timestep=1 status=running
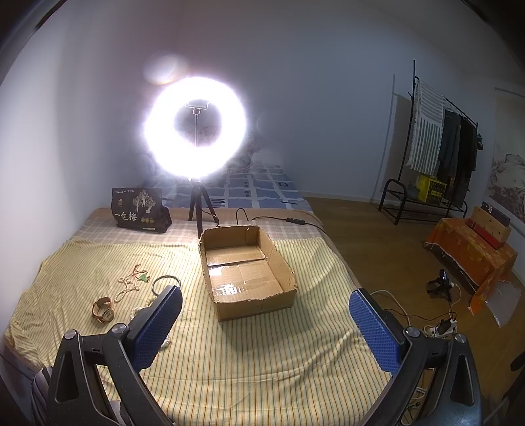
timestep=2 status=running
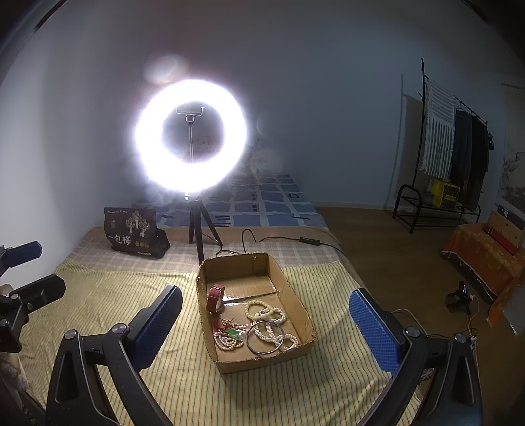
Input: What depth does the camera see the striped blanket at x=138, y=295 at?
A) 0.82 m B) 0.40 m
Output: B) 0.40 m
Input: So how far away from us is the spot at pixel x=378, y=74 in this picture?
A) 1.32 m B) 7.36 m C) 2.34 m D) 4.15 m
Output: A) 1.32 m
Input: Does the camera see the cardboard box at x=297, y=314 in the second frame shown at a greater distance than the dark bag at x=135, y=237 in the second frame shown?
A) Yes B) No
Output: B) No
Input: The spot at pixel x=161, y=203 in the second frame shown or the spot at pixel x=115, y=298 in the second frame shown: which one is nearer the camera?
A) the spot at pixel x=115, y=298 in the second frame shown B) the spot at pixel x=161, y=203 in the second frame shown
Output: A) the spot at pixel x=115, y=298 in the second frame shown
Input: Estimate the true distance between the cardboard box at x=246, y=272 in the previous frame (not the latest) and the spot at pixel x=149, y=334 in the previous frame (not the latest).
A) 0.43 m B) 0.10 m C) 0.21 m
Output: A) 0.43 m
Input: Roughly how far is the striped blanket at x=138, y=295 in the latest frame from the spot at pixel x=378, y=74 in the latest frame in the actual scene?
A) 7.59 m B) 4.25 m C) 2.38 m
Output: C) 2.38 m
